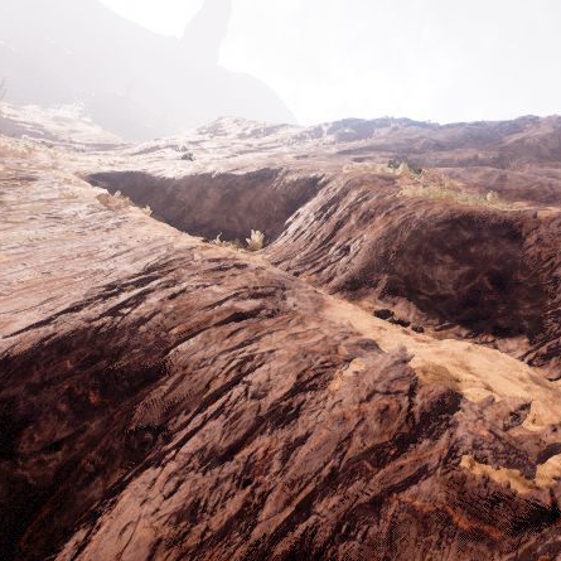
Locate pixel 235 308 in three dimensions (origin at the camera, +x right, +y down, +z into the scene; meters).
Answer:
(-0.49, 0.28, 4.40)

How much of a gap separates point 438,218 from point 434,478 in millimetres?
6916

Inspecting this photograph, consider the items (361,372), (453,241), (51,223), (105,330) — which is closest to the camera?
(361,372)

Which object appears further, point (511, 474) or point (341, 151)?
point (341, 151)

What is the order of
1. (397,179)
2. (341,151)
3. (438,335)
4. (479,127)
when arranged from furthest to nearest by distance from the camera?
(479,127)
(341,151)
(397,179)
(438,335)

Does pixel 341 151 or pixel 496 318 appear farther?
pixel 341 151

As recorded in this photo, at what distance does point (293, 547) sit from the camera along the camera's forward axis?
238 centimetres

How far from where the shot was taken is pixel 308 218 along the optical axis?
11.4m

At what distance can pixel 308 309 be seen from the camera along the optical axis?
14.8 feet

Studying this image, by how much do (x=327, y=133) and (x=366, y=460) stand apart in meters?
40.7

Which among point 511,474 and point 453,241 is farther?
point 453,241

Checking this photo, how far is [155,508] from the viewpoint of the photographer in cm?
287

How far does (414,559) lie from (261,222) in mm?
11562

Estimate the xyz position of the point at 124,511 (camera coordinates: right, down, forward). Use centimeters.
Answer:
(-109, 159, 298)

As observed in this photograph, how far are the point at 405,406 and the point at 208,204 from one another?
1259 cm

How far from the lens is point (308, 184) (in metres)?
13.0

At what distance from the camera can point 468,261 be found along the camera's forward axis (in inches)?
306

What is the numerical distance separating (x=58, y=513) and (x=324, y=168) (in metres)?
12.9

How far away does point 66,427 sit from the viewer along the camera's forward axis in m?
3.71

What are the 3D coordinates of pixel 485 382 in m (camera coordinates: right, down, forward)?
(1.58, 0.77, 3.14)

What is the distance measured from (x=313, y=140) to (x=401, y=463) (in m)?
40.4

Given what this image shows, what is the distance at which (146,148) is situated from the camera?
1380 inches

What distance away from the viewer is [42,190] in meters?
12.9
